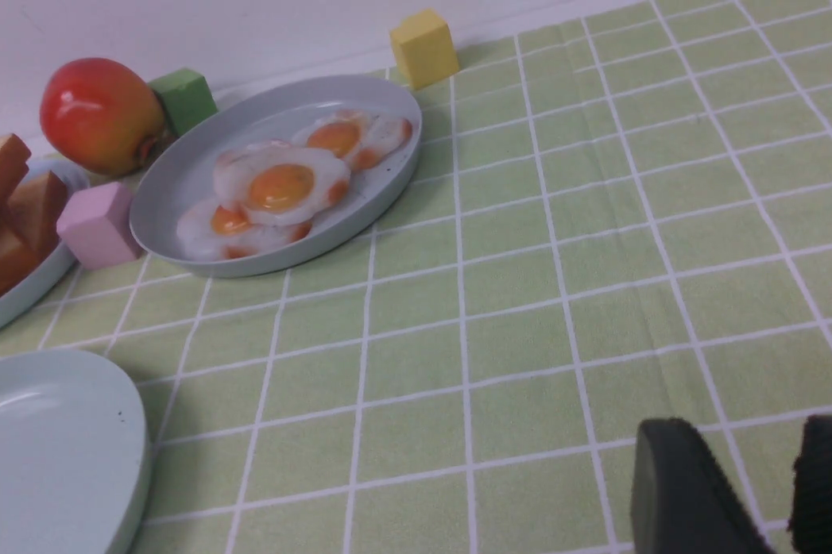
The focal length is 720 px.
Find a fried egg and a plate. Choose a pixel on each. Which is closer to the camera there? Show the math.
Fried egg: at (361, 136), depth ≈ 46.0 cm
Plate: at (286, 108), depth ≈ 51.2 cm
Comparison: 46.0 < 51.2
Closer to the camera: fried egg
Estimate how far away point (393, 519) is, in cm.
27.3
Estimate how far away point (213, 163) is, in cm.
49.0
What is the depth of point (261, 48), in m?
0.565
